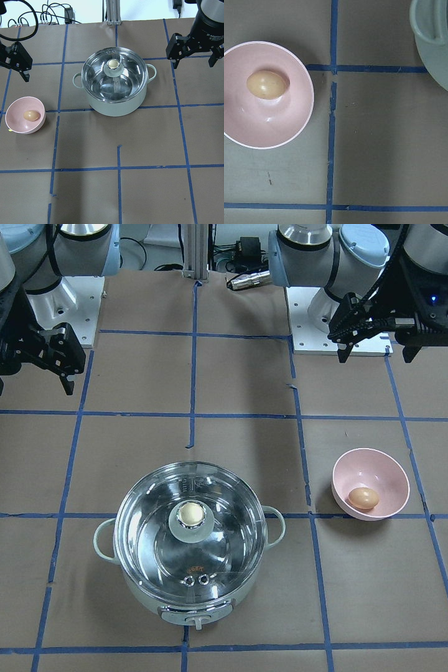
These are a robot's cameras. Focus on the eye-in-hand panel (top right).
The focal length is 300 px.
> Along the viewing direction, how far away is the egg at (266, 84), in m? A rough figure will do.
about 0.45 meters
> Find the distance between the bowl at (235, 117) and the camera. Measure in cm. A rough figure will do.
about 47 centimeters
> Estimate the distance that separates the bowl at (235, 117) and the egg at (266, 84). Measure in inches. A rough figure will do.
about 3 inches
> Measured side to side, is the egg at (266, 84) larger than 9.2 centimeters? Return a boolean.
false
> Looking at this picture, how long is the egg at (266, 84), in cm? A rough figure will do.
about 6 centimeters
